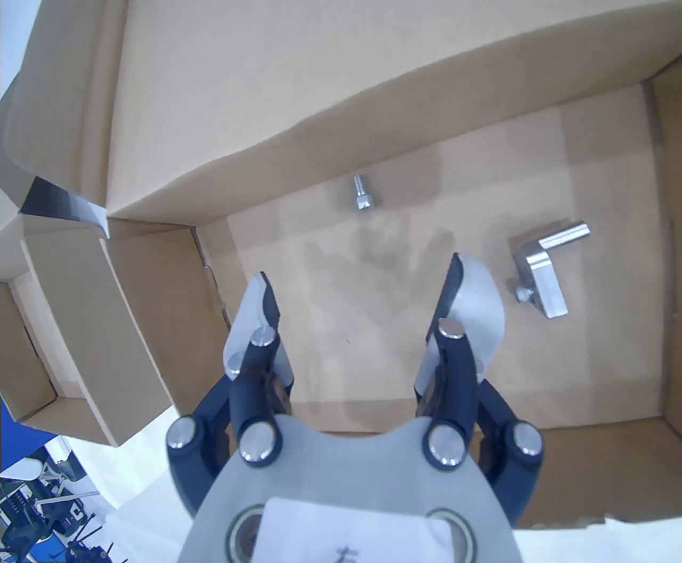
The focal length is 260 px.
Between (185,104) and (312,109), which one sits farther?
(185,104)

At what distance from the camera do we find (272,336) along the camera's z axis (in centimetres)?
8.8

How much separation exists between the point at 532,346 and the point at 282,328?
17.4 cm

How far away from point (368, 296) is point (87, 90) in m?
0.226

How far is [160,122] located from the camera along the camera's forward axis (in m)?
0.131

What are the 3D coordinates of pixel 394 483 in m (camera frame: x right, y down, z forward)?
(0.009, 0.045, 0.051)

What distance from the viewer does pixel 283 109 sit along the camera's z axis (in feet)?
0.339

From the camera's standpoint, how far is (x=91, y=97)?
0.141 meters

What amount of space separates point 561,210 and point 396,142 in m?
0.098

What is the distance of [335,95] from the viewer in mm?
95

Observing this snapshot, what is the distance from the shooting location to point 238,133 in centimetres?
11.1

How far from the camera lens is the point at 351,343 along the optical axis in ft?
0.625

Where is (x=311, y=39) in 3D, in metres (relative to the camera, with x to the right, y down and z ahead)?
(-0.016, -0.094, 0.100)

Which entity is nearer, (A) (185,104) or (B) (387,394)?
(A) (185,104)

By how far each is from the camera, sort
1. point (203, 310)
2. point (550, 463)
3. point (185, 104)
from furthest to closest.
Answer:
point (203, 310), point (550, 463), point (185, 104)

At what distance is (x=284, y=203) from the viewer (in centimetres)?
17.9

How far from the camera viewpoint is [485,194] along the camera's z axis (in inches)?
5.74

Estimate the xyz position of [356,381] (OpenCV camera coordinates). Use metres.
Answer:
(0.006, 0.087, 0.197)

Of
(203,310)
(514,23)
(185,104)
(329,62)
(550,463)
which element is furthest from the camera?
(203,310)

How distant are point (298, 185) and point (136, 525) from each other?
0.338 metres

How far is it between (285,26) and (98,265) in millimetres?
272

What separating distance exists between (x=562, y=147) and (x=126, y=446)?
59.7 centimetres
